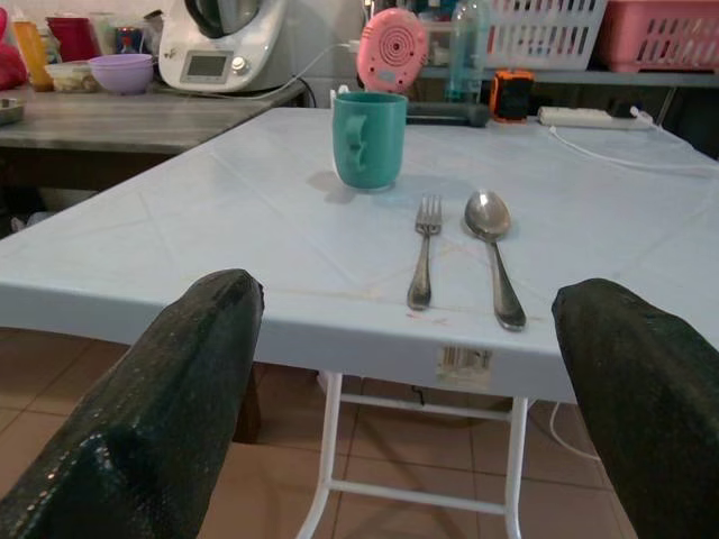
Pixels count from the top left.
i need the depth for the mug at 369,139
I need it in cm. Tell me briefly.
The z-distance from the camera to the mug at 369,139 is 45.4 cm.
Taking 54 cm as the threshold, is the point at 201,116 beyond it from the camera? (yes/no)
yes
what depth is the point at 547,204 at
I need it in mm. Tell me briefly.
Seen from the camera, the point at 547,204 lies at a depth of 476 mm.
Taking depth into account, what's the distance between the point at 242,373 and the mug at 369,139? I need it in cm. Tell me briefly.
The distance separating the point at 242,373 and the mug at 369,139 is roughly 39.2 cm.
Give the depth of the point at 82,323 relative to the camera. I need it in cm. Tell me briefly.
Measured from the camera, the point at 82,323 is 32.4 cm away.
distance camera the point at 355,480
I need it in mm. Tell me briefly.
The camera is separated from the point at 355,480 by 996 mm.
